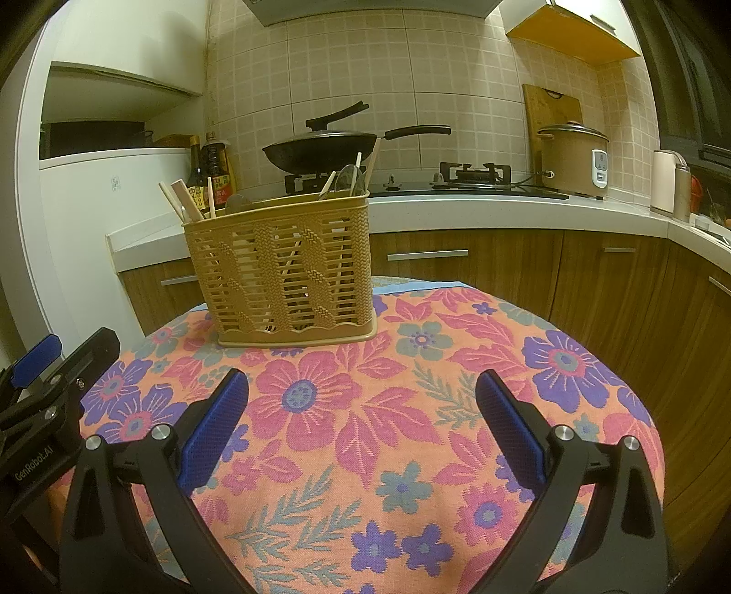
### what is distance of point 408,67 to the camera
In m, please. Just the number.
0.763

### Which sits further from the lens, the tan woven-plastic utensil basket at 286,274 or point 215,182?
point 215,182

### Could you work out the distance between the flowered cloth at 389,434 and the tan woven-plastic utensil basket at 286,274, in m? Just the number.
0.165

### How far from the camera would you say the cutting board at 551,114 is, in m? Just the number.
0.776

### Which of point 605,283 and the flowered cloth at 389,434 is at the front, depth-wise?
flowered cloth at 389,434

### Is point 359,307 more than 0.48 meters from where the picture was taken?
nope

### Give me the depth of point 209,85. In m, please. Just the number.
0.755

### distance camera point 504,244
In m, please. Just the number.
0.470

